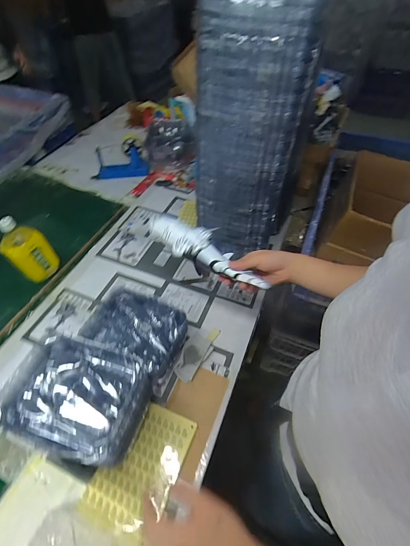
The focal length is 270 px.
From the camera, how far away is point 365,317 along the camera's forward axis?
24.1cm

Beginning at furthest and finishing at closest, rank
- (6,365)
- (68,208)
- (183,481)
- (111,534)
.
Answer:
(68,208) → (6,365) → (183,481) → (111,534)

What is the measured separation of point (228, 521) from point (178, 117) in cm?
125.3

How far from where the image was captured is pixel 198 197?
673 mm

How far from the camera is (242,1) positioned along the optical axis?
39.5 centimetres

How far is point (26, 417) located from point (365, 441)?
19.36 inches

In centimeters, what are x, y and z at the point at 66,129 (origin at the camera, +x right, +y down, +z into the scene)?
(-72.4, -74.8, 141.6)

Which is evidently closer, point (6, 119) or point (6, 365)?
point (6, 365)

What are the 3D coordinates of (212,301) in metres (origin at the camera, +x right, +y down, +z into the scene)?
(0.022, 0.081, 0.771)

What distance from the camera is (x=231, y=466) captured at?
75.4 cm

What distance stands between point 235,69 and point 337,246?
17.95 inches

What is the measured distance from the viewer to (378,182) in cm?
75.2

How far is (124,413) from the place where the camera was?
45.5 cm

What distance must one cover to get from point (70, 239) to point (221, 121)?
2.231 feet

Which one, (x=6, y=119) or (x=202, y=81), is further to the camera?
(x=6, y=119)

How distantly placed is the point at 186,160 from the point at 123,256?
23.24 inches

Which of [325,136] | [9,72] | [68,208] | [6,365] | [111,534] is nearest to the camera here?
[111,534]

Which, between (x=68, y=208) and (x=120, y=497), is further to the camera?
(x=68, y=208)

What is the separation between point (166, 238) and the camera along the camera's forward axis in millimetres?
562

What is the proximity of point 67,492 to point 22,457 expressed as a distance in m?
0.124

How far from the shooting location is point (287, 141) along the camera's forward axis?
522 millimetres

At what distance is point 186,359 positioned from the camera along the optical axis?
0.660 meters

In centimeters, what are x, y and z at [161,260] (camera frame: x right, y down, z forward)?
(-13.7, -4.1, 86.1)
